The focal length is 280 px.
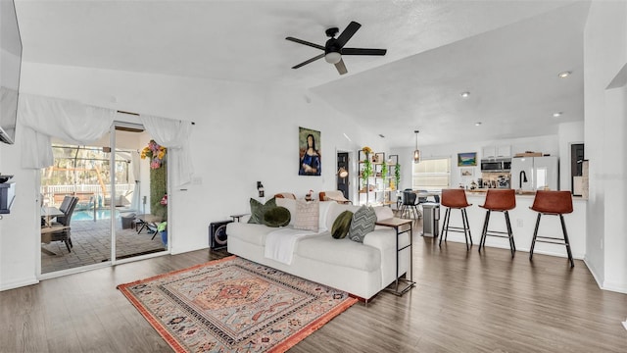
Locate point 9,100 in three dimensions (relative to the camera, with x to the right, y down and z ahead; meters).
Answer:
(-1.96, -0.49, 1.78)

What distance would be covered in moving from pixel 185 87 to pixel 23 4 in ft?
8.23

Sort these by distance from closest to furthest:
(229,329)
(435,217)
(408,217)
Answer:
(229,329)
(435,217)
(408,217)

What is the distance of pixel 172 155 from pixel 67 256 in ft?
6.78

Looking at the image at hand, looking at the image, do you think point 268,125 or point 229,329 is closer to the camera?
point 229,329

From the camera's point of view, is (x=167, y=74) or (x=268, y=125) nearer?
(x=167, y=74)

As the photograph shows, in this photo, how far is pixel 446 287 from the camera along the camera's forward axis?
10.4 ft

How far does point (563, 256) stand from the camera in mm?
4270

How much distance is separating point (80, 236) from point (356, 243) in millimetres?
4410

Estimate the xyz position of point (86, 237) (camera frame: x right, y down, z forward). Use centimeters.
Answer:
(-369, 100, 451)

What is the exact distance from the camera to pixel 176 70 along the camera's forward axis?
4.45 m

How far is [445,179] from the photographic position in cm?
996

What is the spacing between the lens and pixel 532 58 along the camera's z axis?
15.1 feet

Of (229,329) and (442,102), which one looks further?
(442,102)

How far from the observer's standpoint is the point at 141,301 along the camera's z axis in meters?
2.85

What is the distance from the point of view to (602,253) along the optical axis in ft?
10.6

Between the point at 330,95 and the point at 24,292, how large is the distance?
20.8ft

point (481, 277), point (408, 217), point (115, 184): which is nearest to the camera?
point (481, 277)

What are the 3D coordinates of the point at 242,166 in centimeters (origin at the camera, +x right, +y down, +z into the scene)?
(-146, -21, 571)

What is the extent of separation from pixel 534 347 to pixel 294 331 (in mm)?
1801

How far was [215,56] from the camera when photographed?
4.11 metres

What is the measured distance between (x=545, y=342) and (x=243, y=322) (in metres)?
2.40

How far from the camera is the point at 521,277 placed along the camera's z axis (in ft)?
11.4
